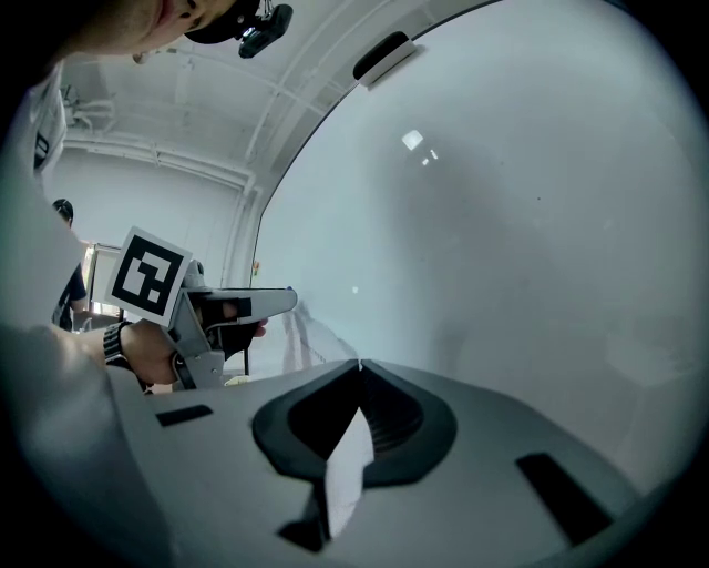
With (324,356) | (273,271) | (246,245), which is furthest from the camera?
(246,245)

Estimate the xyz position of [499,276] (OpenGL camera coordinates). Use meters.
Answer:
(0.070, 0.002, -0.067)

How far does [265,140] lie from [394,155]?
2.54 metres

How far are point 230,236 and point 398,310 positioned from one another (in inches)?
88.49

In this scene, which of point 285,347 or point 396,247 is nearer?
point 396,247

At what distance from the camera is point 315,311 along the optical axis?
7.59 inches

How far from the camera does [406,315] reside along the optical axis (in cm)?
10.5

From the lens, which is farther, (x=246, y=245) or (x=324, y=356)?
(x=246, y=245)

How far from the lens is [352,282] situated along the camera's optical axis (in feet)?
0.49

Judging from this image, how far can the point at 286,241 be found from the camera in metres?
0.32

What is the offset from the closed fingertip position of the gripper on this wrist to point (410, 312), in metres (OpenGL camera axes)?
(0.042, 0.033, 0.004)

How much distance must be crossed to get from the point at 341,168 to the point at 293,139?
7.836ft

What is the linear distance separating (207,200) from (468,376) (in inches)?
101.47

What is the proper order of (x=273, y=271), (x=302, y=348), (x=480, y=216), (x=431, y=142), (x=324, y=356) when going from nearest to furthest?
(x=480, y=216)
(x=431, y=142)
(x=324, y=356)
(x=302, y=348)
(x=273, y=271)

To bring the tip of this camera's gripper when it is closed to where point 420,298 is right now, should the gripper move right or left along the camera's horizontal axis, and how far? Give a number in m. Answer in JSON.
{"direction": "right", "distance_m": 0.047}

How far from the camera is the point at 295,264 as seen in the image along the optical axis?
0.852 feet

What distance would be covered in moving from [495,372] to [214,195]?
261.8 centimetres

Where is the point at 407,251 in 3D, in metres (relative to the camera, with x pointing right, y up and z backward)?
(0.035, 0.021, -0.111)

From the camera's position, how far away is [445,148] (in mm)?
92

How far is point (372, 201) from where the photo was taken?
0.469 ft

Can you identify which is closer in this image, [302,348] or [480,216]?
[480,216]

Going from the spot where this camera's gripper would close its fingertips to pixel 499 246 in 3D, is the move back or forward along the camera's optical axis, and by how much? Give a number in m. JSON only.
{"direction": "back", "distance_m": 0.038}

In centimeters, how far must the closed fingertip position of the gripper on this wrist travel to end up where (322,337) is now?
7.3

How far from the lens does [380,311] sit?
0.12m

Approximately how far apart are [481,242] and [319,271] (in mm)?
165

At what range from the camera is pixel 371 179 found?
0.15 metres

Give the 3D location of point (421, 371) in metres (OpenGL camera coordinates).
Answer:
(0.038, -0.052, -0.087)
